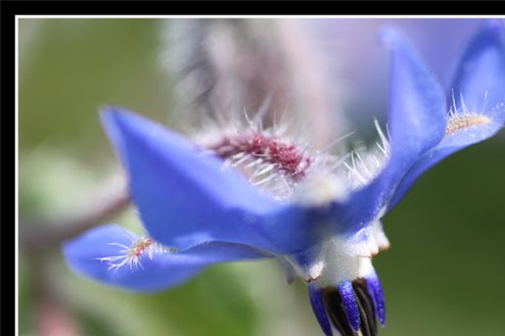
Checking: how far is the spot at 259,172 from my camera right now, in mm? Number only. 79
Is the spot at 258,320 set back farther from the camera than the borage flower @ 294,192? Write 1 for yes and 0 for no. 1
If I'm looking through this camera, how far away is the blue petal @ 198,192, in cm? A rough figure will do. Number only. 7
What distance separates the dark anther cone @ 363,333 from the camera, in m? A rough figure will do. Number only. 0.08
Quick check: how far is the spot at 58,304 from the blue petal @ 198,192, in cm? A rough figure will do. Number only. 4
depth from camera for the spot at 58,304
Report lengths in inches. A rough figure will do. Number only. 4
